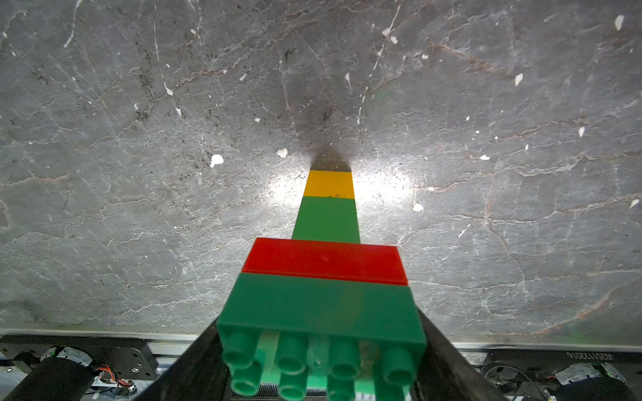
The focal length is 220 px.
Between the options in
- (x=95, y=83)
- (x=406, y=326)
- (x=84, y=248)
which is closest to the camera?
(x=406, y=326)

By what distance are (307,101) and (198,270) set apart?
0.612 ft

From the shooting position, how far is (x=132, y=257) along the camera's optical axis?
0.220m

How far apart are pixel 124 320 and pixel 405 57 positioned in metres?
0.380

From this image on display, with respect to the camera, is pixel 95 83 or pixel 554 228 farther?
pixel 554 228

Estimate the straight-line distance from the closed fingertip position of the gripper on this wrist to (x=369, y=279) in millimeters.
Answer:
33

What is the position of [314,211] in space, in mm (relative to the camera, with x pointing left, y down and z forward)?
(3, 10, 124)

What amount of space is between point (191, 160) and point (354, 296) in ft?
0.520

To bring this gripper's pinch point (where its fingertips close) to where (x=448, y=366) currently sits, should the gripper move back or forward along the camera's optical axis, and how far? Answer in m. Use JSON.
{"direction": "back", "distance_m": 0.038}

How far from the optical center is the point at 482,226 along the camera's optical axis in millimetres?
184

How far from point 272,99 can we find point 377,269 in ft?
0.397

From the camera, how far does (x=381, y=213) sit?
0.602 feet

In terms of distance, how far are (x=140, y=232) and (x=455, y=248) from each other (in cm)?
28.2

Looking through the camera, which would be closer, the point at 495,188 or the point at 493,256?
the point at 495,188

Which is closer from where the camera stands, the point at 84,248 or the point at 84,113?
the point at 84,113

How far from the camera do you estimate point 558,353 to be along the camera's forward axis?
0.796ft

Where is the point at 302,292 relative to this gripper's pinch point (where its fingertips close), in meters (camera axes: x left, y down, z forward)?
(0.006, -0.020, -0.022)

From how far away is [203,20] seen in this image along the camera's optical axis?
0.437 feet

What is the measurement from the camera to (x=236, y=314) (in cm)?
6.8

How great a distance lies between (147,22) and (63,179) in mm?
147

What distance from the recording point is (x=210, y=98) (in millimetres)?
152

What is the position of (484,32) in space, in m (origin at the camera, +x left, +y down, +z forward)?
(-0.095, -0.086, 0.129)

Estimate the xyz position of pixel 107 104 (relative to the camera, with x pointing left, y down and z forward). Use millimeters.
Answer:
(150, -58, 158)

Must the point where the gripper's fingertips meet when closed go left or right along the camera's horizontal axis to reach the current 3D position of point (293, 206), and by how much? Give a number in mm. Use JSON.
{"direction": "left", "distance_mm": 22}

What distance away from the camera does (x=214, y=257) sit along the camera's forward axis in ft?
0.701

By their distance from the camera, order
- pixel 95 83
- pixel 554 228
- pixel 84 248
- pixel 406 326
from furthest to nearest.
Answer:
pixel 84 248 → pixel 554 228 → pixel 95 83 → pixel 406 326

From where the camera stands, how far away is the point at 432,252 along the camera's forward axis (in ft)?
0.649
